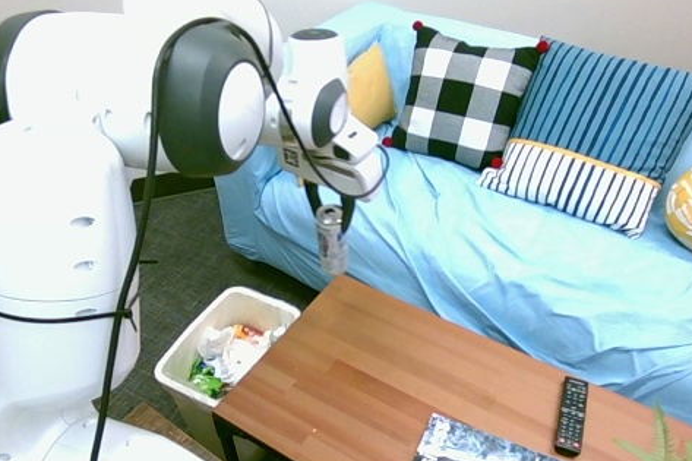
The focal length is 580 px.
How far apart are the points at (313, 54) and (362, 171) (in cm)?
18.9
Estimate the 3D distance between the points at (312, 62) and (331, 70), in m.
0.028
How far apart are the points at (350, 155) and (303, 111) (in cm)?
13.7
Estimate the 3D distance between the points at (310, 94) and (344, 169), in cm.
18.7
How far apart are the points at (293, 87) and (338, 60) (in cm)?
8.3
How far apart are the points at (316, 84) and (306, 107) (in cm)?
3.7
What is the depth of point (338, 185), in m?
0.974
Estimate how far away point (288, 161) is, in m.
1.020
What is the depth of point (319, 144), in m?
0.801
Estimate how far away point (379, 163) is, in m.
0.922
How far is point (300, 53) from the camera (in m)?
0.808
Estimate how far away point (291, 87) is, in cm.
78.4
